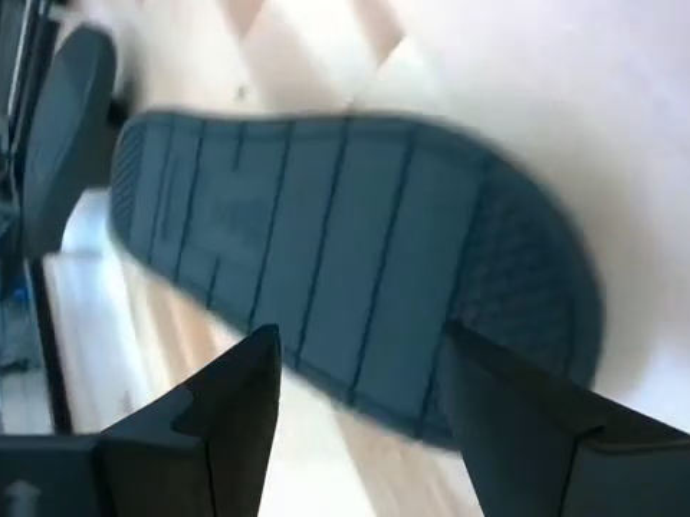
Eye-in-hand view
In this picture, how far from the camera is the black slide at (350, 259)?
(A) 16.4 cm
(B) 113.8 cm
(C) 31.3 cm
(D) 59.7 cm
A
